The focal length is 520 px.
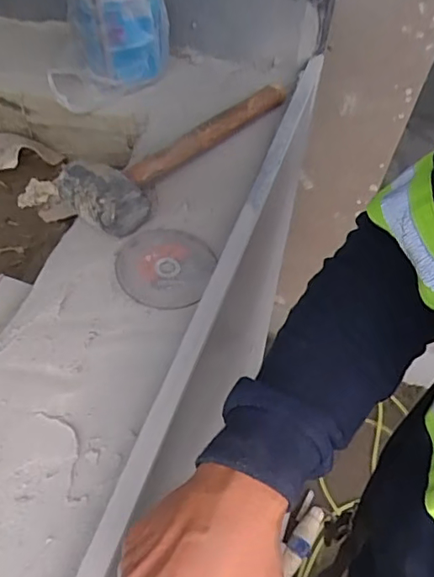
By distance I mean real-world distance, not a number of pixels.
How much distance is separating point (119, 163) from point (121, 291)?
0.349 meters

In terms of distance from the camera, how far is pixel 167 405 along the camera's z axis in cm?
41.4

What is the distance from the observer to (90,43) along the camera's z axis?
70.1 centimetres

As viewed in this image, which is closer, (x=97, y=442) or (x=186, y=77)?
(x=97, y=442)

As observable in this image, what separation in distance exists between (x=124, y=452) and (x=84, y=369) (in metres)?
0.089

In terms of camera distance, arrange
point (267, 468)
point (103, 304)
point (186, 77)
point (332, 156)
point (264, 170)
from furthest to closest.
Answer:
point (332, 156)
point (186, 77)
point (264, 170)
point (103, 304)
point (267, 468)

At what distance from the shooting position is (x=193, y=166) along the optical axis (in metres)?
0.637

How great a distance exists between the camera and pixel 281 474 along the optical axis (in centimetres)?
28.2

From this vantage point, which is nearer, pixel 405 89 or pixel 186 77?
pixel 186 77

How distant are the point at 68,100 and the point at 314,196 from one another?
572 mm

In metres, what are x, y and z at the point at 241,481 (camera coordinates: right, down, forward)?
(0.013, 0.105, 0.279)

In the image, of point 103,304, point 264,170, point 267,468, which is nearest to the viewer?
point 267,468

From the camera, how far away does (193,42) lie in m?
0.805

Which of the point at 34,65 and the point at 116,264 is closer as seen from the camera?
the point at 116,264

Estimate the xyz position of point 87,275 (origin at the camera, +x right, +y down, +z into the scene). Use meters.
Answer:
(-0.136, -0.014, 0.542)

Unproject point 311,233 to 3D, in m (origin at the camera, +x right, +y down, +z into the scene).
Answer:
(0.208, -0.120, 1.167)

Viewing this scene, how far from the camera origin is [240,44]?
824 millimetres

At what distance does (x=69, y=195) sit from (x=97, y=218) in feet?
0.172

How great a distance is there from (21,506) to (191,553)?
19.3 centimetres

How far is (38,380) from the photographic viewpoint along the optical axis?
1.511 feet

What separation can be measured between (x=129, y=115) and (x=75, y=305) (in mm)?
333

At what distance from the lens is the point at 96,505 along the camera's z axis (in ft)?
1.299

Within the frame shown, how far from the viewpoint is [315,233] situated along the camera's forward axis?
1.166 meters
